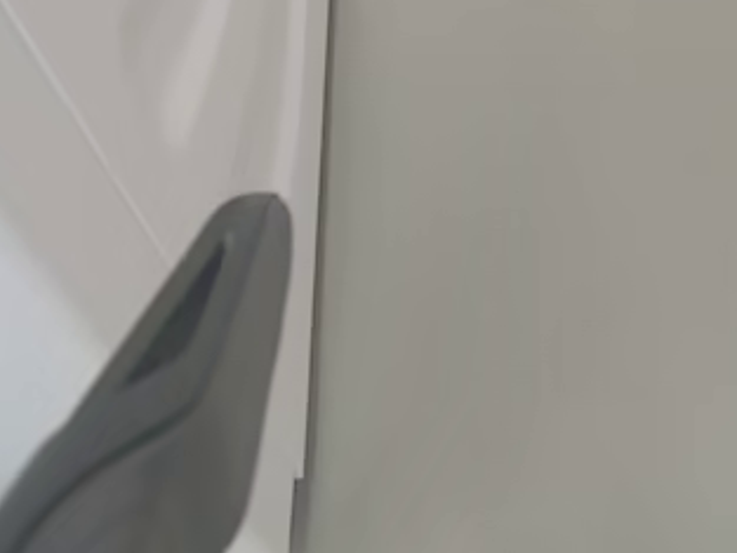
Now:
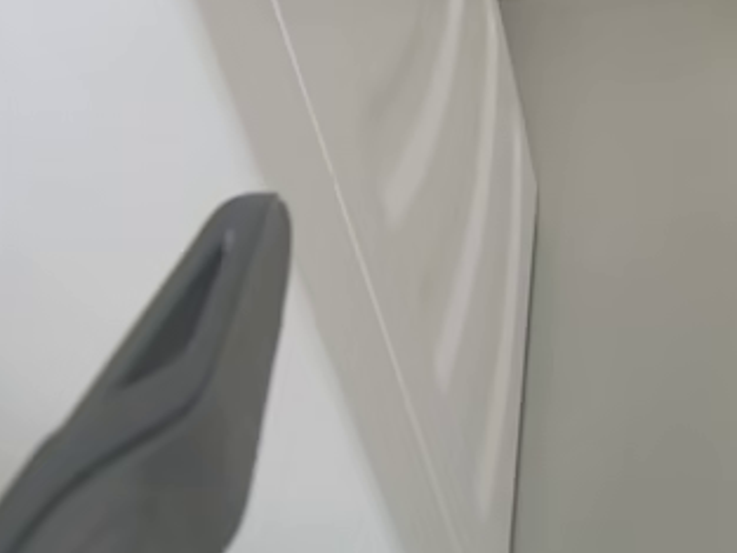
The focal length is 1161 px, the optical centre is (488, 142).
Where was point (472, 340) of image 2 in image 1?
[230, 87]
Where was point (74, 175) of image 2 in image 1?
out of view
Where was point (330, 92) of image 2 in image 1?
out of view
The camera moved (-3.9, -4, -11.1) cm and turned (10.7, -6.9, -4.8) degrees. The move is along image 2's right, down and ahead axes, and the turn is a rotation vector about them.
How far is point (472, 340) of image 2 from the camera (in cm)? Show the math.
Match in image 1: (230, 87)
Lens distortion: small
With the camera's turn undone = (230, 87) rotated by (-10.7, 6.9, 4.8) degrees = (369, 288)
Disparity in x = 369 - 472 = -103 px
Pixels from centre = 369 - 488 = -119 px
Depth = (focal length * move right - pixels from centre * move ahead) / disparity = (1161 * (-3.9) - (-119) * (-11.1)) / (-103) = (-4527.9 - 1320.9) / (-103) = -5848.8 / (-103) = 56.8 cm
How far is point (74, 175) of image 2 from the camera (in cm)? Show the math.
Match in image 1: out of view, so can't triangulate
Estimated depth ~ 32.5 cm
